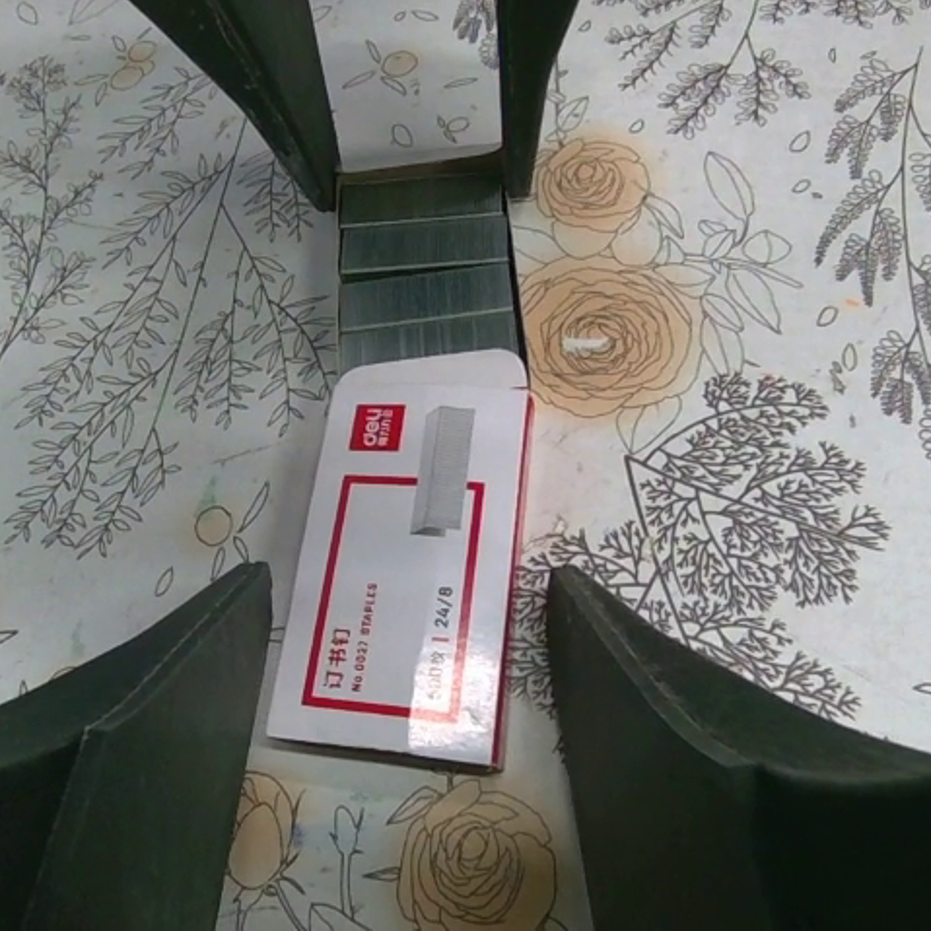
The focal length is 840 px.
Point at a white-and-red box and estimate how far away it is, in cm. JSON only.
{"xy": [393, 640], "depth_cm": 14.1}
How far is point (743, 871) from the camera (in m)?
0.063
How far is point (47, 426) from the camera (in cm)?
18.4
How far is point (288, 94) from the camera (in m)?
0.159
